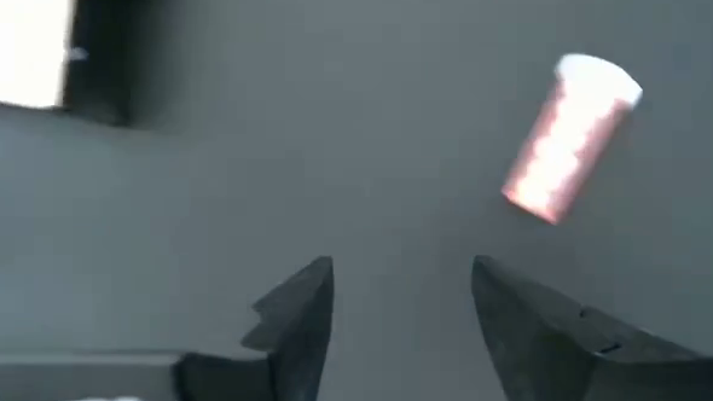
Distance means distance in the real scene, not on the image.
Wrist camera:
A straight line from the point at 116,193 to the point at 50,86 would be 7.8 centimetres long.
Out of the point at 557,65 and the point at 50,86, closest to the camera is the point at 557,65.
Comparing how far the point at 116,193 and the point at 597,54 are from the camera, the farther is the point at 116,193.
